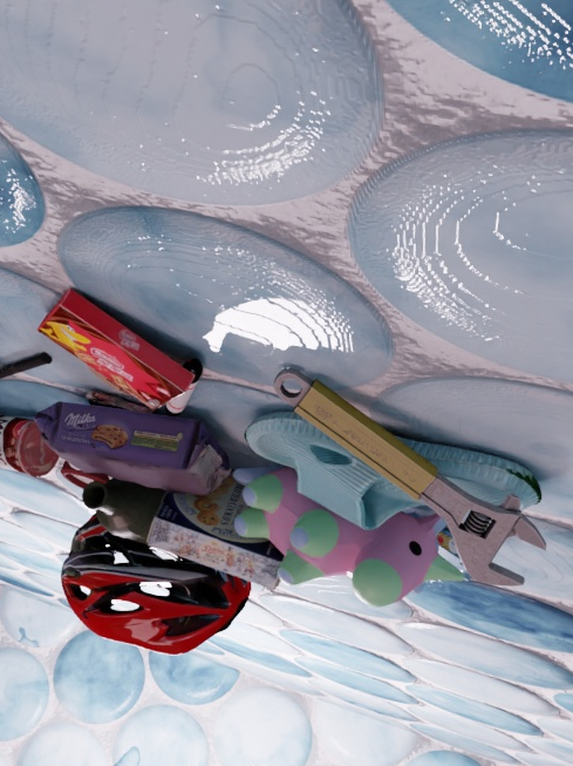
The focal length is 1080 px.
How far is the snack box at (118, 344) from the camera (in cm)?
95.5
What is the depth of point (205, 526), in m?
1.147
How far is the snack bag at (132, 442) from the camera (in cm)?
113.5
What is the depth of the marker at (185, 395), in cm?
99.9
